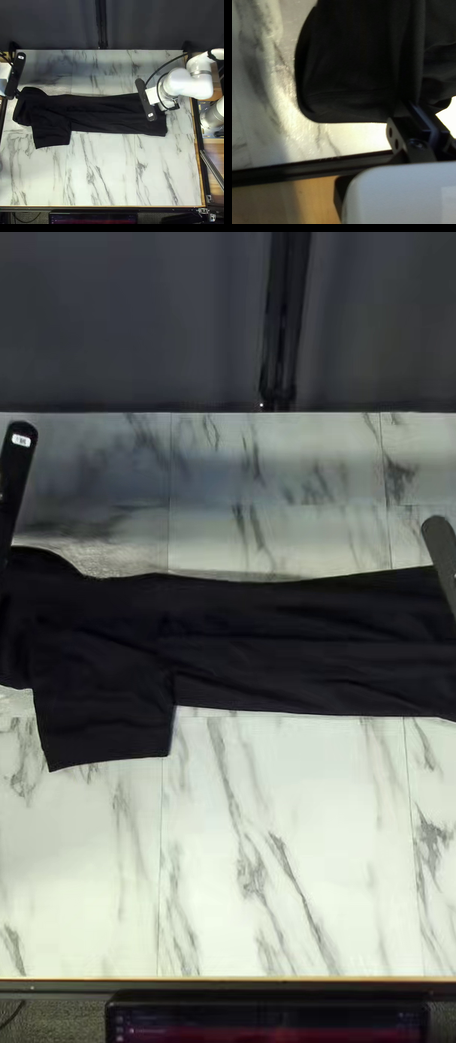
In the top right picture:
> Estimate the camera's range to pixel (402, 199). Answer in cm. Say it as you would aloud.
seven centimetres
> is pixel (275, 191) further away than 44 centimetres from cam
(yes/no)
no
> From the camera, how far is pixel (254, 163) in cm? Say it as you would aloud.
thirty-one centimetres
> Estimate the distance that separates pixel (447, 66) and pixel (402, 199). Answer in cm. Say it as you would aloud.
twenty-one centimetres
